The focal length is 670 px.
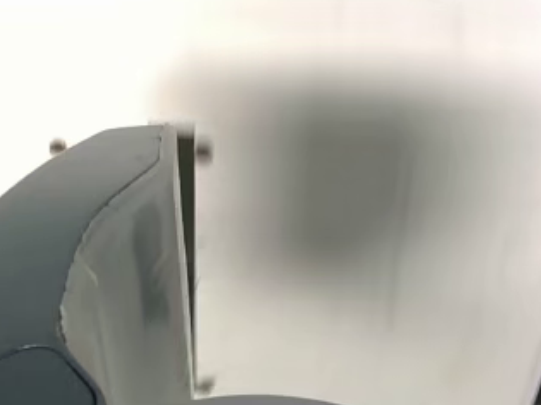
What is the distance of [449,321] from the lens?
13.08 inches

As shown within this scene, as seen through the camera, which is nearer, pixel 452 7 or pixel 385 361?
pixel 452 7

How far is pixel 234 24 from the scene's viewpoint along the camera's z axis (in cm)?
26.2

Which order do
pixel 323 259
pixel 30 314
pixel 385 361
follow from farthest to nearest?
pixel 385 361
pixel 323 259
pixel 30 314

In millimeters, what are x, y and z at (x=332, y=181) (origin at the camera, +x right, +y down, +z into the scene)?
(26, -9, 296)

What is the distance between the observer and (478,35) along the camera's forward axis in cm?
26.7

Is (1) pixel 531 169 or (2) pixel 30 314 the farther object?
(1) pixel 531 169

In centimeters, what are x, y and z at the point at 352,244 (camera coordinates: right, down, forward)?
(3.6, 1.9, 31.1)

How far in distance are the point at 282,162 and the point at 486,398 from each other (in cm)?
16.7

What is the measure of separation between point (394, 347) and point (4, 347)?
11.32 inches

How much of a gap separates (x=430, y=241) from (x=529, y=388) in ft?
0.335

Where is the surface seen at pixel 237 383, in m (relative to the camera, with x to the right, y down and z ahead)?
(-0.018, 0.094, 0.352)

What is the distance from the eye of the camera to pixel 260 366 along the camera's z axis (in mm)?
346

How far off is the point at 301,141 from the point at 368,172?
3.2 cm

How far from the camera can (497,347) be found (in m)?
0.340

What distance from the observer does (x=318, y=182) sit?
0.296 meters

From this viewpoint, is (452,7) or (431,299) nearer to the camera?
(452,7)

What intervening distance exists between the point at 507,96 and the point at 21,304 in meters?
0.242

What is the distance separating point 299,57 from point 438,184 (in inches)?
3.23

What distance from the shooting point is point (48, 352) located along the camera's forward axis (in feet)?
0.235

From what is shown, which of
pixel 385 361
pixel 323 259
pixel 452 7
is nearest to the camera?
pixel 452 7

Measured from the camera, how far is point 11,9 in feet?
0.841

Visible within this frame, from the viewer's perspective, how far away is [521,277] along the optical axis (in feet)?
1.051
